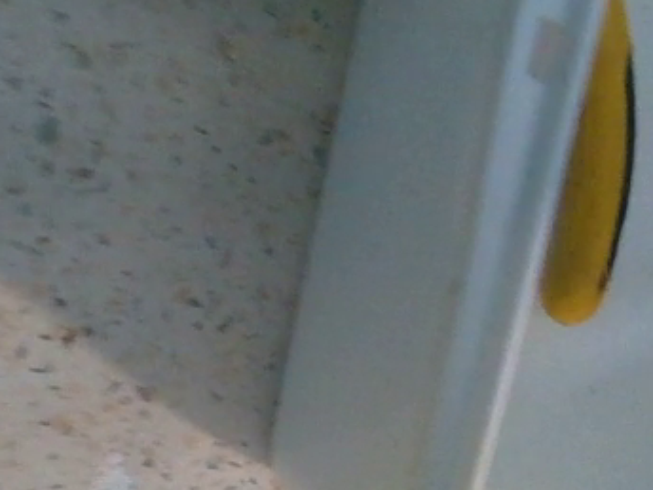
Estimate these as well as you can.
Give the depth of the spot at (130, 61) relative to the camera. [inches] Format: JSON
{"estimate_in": 5.5}
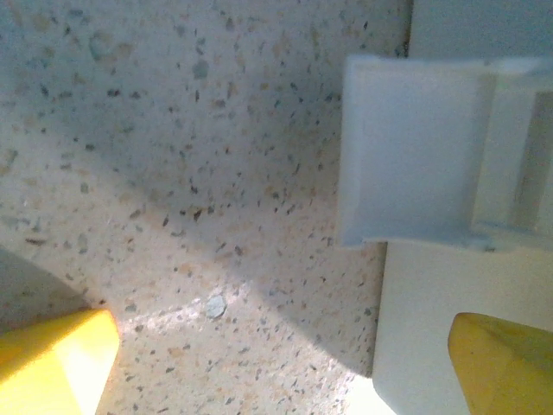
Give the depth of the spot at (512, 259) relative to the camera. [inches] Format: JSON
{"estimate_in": 3.8}
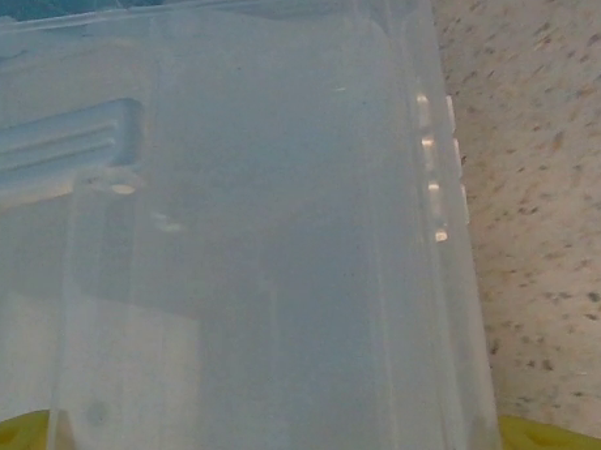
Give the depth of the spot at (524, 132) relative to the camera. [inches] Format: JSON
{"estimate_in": 7.1}
